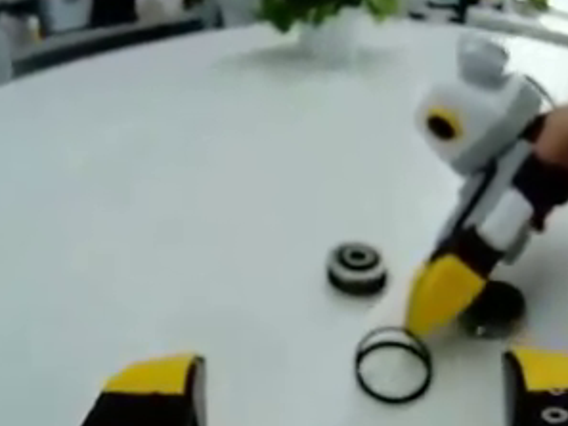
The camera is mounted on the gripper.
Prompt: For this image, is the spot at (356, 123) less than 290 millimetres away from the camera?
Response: no

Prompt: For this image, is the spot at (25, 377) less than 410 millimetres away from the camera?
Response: yes

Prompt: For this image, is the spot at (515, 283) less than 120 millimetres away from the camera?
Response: no

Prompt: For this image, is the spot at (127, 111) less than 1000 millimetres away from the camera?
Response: yes

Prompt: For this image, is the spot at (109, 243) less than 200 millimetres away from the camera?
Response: no

